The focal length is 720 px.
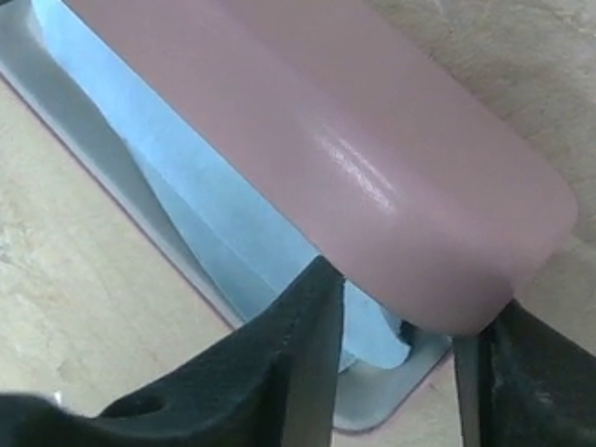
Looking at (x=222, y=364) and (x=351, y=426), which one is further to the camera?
(x=351, y=426)

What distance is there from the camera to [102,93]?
0.199 metres

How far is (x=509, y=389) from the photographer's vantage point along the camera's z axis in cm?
9.3

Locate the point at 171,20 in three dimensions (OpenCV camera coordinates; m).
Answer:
(-0.019, -0.031, 0.112)

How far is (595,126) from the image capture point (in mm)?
140

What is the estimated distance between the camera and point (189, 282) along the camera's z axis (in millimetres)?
204

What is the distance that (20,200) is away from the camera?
0.245 meters

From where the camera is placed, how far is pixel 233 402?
84 mm

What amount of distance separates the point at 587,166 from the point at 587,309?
0.103 feet

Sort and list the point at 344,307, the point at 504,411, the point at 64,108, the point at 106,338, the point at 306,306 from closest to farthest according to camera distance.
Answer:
the point at 504,411 < the point at 306,306 < the point at 344,307 < the point at 64,108 < the point at 106,338

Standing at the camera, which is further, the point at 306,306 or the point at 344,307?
the point at 344,307

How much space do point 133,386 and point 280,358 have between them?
145 mm

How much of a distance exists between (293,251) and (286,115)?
6.6cm

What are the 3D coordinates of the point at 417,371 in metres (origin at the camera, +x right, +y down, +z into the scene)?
(0.029, 0.035, 0.170)

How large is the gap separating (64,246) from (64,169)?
0.081 ft

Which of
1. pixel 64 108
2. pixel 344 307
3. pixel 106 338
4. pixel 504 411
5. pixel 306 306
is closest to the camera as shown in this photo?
pixel 504 411

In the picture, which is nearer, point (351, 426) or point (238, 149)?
point (238, 149)

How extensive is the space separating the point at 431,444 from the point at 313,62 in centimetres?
10.9

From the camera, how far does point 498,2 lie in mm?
146

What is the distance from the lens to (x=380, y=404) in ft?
0.584

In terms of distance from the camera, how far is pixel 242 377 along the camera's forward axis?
0.307 feet

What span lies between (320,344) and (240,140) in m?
0.044

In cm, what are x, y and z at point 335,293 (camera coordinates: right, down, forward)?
(0.8, 1.4, 14.6)
